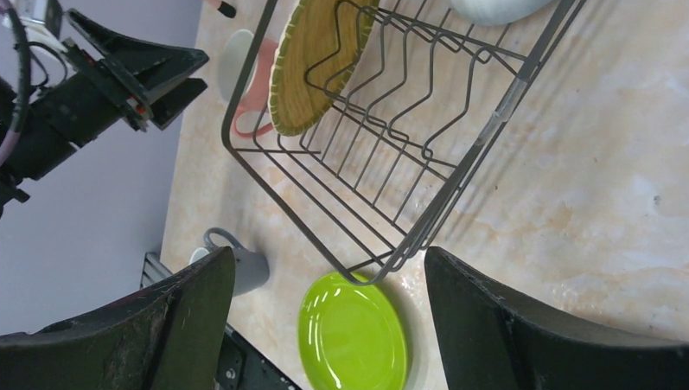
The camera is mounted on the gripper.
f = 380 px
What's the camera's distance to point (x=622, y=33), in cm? Roughly 26.4 centimeters from the viewpoint.
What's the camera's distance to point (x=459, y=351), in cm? Roughly 10.8 centimeters from the viewpoint.
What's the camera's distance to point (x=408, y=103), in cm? Roughly 37.9 centimeters from the viewpoint.
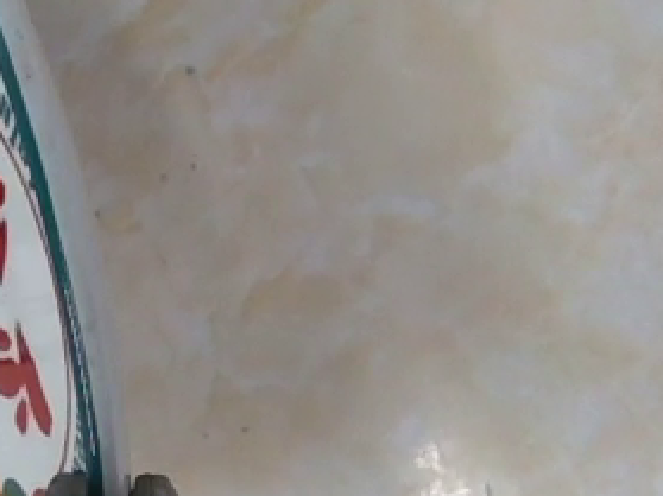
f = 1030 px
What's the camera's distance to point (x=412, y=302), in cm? Roughly 29.6 centimeters from the viewpoint.
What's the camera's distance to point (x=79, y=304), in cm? Roughly 13.4 centimeters from the viewpoint.
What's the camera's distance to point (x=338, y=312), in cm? Roughly 30.1 centimeters from the viewpoint.
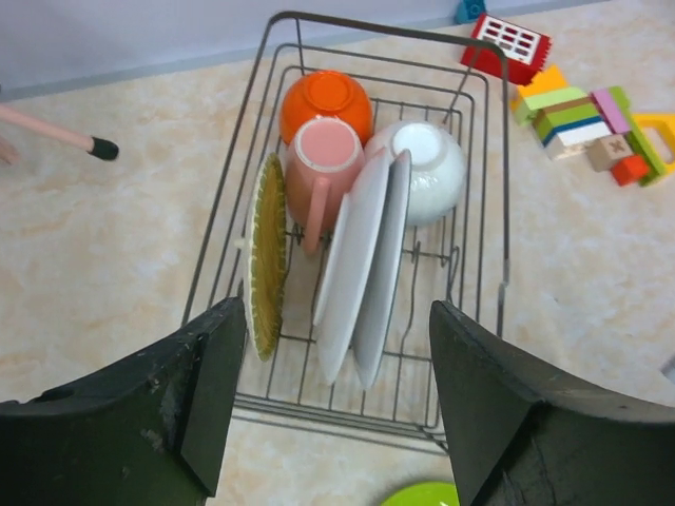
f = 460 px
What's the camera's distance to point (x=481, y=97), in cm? Roughly 59.1 centimeters from the viewpoint.
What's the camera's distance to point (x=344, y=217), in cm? Roughly 34.1 centimeters from the viewpoint.
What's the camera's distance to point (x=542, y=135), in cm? Roughly 56.2 centimeters from the viewpoint.
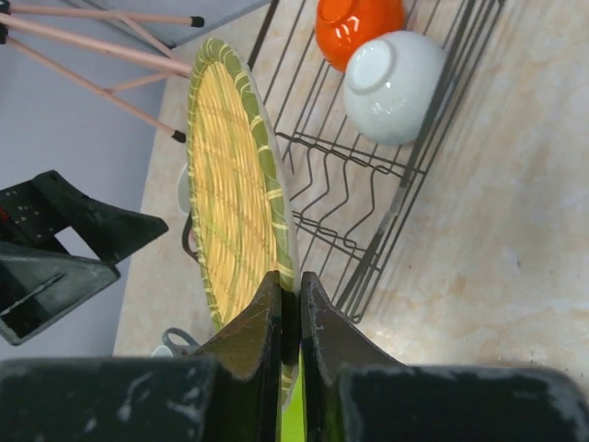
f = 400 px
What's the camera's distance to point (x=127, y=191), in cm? Roughly 87.4 centimeters from the viewpoint.
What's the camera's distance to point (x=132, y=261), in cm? Roughly 82.7 centimeters from the viewpoint.
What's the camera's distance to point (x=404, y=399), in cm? Roughly 3.1 centimeters from the viewpoint.
